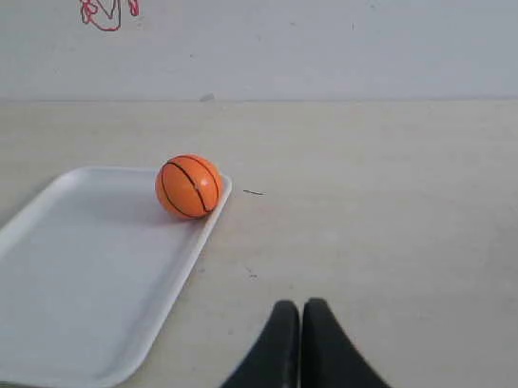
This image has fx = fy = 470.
> Locate the orange ball and estimate the distance from the camera (centimetres). Not visible? Then just say 'N/A'.
[188, 186], 41.2 centimeters
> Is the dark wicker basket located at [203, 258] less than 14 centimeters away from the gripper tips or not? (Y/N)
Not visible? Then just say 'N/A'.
N/A
